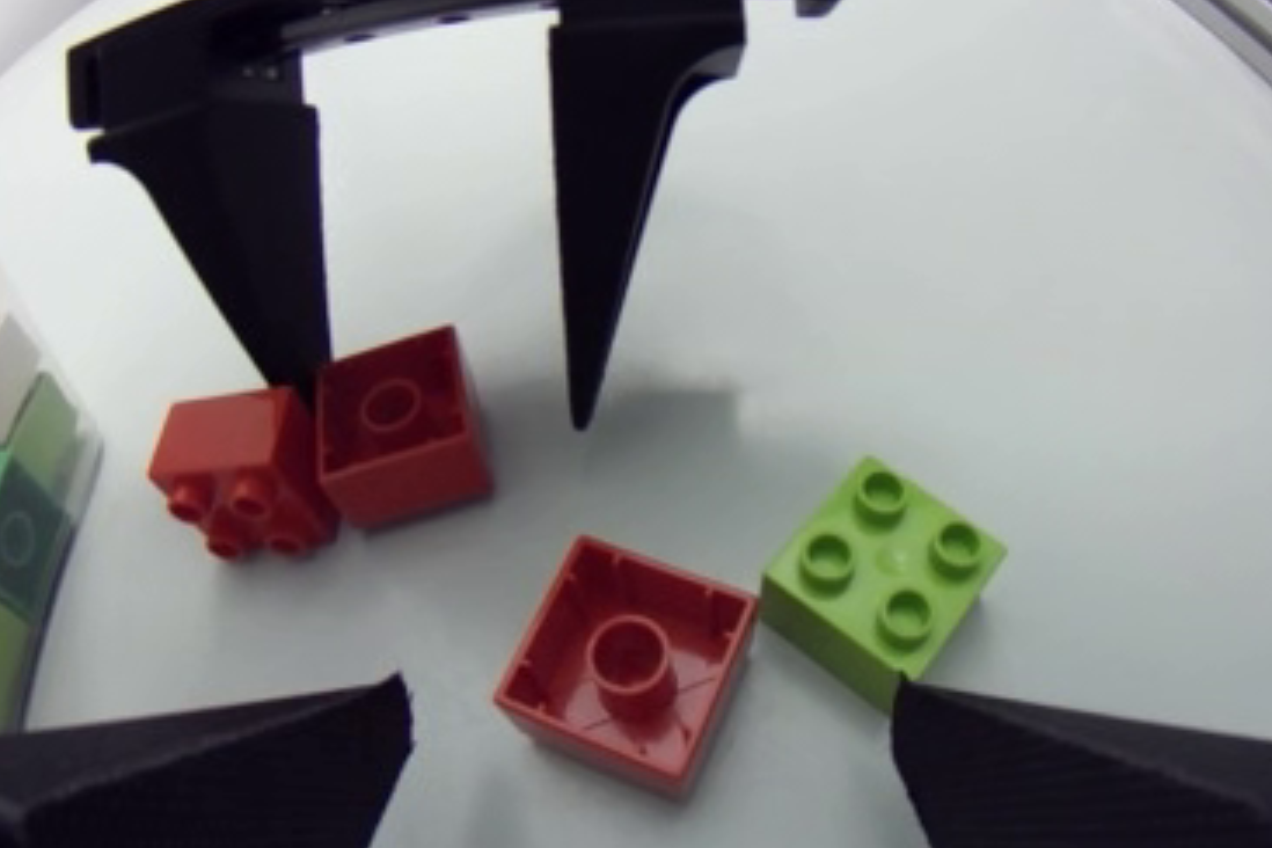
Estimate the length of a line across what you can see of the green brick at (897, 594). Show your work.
Actual size ≈ 3.1 cm
Endpoints: (804, 525), (952, 635)
Size in pixels = √((952 − 804)² + (635 − 525)²) = 184 px
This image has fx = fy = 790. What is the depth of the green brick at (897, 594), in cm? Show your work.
Distance = focal length × actual size / size in pixels = 790 × 3.1 / 184 = 13.3 cm
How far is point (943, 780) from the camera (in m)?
0.093
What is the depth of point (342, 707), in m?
0.090
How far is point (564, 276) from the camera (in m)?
0.133
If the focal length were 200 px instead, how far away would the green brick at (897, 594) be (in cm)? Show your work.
Distance = focal length × actual size / size in pixels = 200 × 3.1 / 184 = 3.4 cm
